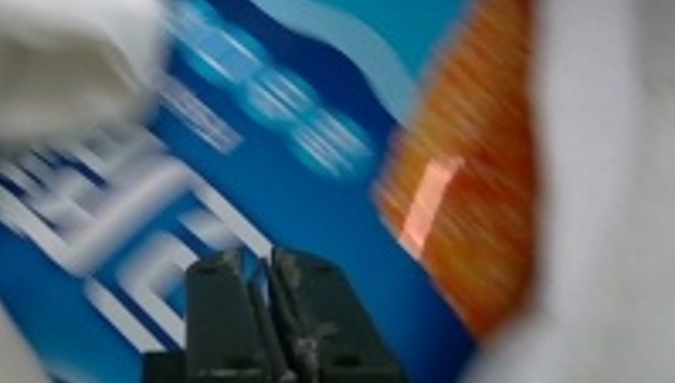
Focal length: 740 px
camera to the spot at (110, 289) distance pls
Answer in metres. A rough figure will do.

Roughly 0.14 metres

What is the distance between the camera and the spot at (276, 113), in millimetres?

Roughly 165 millimetres

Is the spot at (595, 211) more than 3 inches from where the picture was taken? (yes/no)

Yes

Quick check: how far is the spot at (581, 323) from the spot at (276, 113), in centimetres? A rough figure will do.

Roughly 8 centimetres

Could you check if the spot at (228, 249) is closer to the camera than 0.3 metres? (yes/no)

Yes

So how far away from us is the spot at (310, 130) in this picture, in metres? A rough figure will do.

Roughly 0.17 metres

